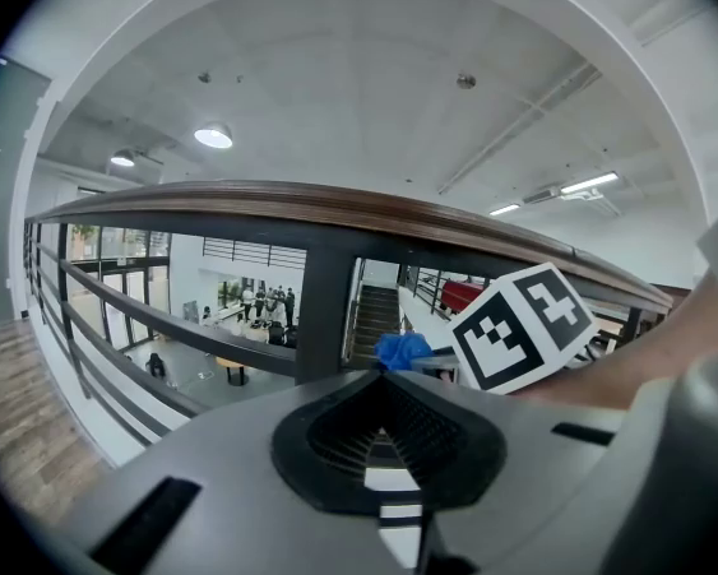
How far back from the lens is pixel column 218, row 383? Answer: 4.060 meters
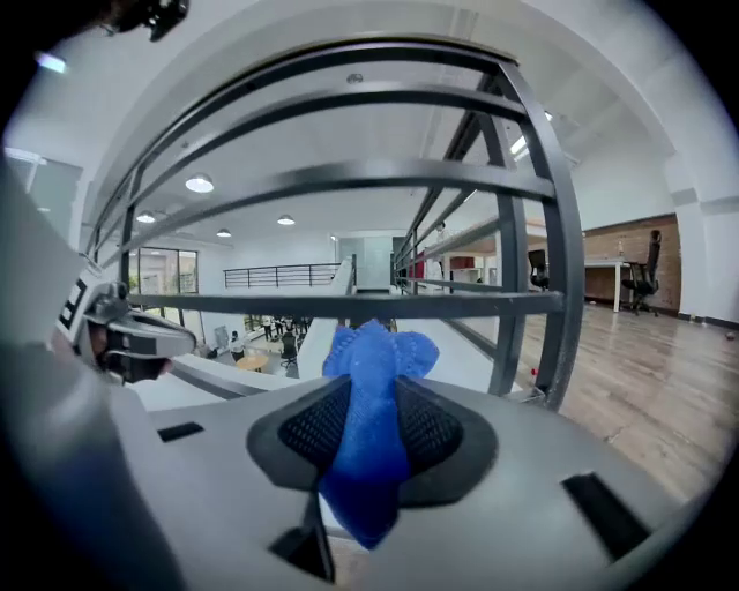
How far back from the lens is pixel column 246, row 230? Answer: 6.119 meters
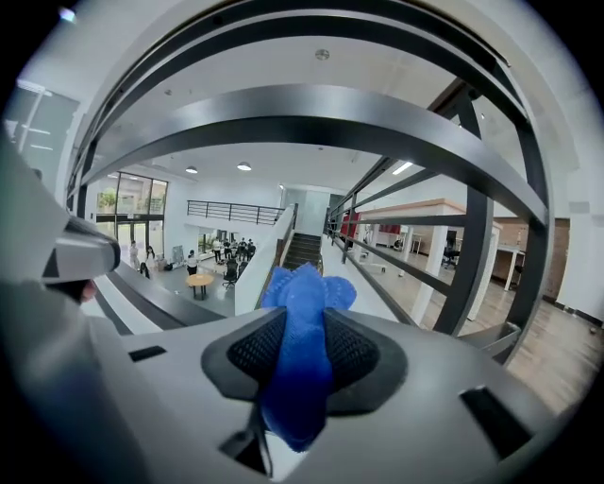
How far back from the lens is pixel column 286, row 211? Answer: 4.749 meters
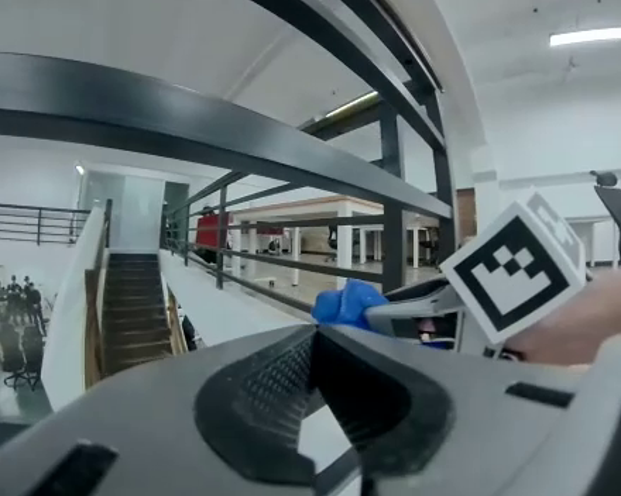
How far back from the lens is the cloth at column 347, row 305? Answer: 0.232 meters
